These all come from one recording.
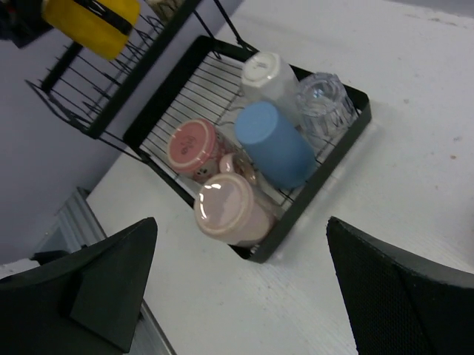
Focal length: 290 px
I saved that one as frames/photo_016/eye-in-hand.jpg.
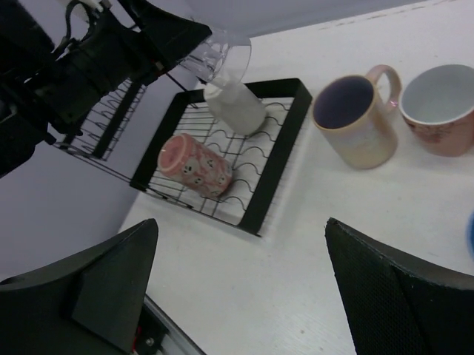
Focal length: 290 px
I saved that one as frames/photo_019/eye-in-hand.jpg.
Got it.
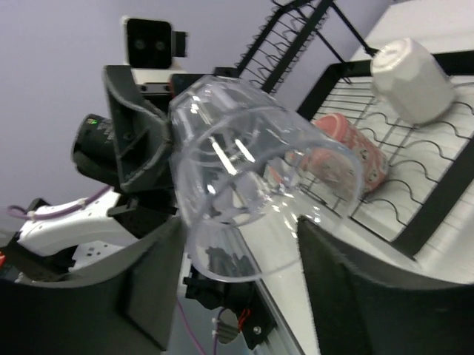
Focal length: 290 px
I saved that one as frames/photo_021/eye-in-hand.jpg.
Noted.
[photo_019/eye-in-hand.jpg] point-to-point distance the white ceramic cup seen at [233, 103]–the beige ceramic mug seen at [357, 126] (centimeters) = 25
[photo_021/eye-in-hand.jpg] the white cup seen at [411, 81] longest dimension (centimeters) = 13
